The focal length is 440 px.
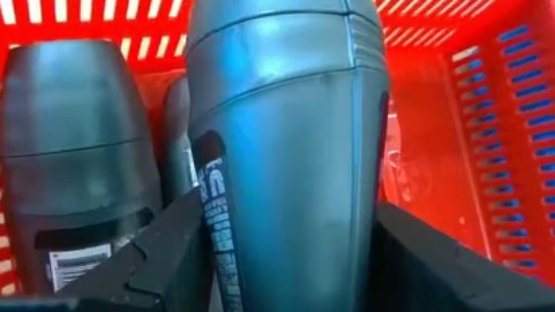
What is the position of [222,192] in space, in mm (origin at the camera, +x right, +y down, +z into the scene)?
(-10, 7, 79)

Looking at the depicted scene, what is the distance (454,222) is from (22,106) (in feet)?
0.652

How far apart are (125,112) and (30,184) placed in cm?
3.2

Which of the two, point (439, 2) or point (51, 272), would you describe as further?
point (439, 2)

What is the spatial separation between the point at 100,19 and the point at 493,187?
0.198 metres

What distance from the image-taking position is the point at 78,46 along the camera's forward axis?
0.117m

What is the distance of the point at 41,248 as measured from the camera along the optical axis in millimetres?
110

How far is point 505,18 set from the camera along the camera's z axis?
0.211 meters

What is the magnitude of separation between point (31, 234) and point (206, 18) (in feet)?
0.245

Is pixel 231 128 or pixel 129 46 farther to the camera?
pixel 129 46

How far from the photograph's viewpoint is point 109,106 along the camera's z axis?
0.117 meters

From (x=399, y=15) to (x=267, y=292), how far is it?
153mm

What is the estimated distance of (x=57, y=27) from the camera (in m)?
0.132

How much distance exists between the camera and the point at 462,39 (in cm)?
22.6

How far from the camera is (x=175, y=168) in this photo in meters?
0.140

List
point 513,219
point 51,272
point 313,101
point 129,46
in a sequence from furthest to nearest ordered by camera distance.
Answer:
point 513,219 > point 129,46 > point 51,272 > point 313,101

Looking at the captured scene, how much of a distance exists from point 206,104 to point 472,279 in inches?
2.03

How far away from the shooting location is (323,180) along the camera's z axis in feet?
0.243

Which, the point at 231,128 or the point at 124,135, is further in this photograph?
the point at 124,135

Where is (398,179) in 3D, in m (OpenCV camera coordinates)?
(0.057, 0.011, 0.214)

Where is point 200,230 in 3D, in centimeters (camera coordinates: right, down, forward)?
(-1.5, 1.4, 8.3)

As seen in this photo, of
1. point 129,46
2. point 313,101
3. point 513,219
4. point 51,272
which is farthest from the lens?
point 513,219

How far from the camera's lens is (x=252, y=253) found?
0.076 metres
